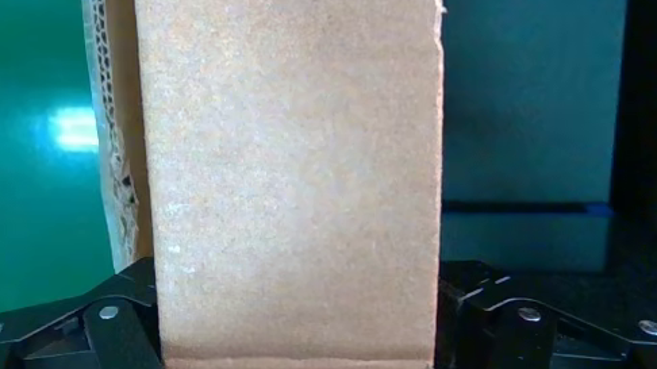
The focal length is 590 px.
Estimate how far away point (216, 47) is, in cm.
11.0
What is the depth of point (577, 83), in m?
0.399
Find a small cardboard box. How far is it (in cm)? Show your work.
Position in the image: (289, 143)
Edge pixels: (150, 189), (440, 189)
Size in pixels = 440 - 150 = 290 px
Physical size: about 5.6 cm
Depth = focal length * physical size / size in pixels = 590 * 5.6 / 290 = 11.4 cm
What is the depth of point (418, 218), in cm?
11.4
